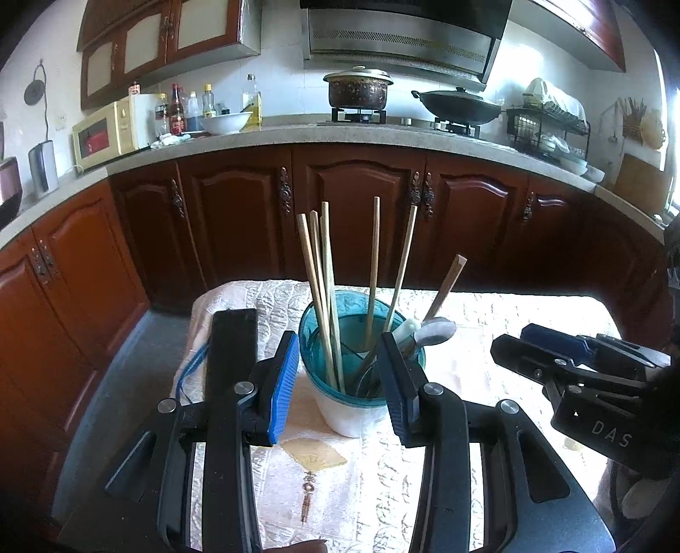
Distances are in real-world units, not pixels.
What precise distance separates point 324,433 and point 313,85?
1324 millimetres

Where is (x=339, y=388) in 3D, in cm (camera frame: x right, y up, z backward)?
(0.4, -11.9, -26.7)

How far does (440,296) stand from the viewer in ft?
0.759

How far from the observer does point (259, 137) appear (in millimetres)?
656

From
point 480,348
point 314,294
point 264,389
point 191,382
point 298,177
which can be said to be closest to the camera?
point 264,389

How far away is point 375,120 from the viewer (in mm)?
889

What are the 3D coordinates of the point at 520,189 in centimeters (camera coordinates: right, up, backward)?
(64.0, 30.6, -70.5)

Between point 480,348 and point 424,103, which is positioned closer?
point 480,348

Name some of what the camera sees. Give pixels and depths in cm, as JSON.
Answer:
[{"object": "teal insert", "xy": [352, 330], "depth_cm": 28.4}, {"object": "white utensil", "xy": [403, 332], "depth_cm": 22.9}, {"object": "wooden-handled spoon", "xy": [448, 285], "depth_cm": 22.8}]

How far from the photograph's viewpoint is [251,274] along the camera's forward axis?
0.959 m

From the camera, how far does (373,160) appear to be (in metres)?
0.707

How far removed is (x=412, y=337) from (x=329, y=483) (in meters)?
0.185

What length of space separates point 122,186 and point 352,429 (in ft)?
3.690

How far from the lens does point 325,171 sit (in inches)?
28.91

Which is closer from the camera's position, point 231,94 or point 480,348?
point 480,348

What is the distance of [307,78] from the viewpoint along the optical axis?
976 mm

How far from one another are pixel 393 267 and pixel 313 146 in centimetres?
49.2

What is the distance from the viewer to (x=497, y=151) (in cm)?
63.0
